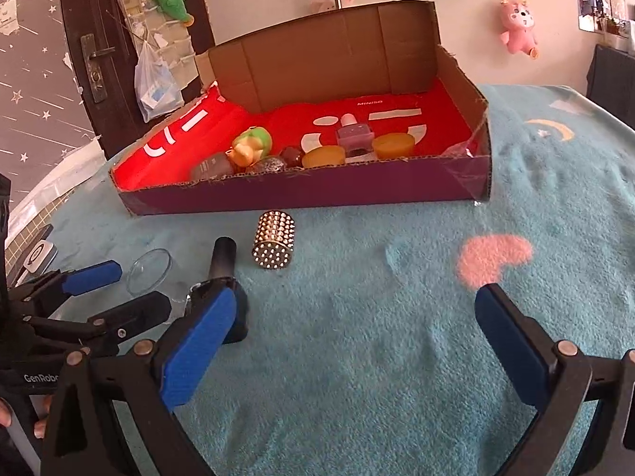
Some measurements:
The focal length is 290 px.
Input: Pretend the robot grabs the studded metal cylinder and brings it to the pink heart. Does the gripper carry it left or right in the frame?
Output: Right
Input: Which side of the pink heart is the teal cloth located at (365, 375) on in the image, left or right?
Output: Left
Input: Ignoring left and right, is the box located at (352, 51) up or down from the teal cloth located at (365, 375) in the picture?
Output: Up
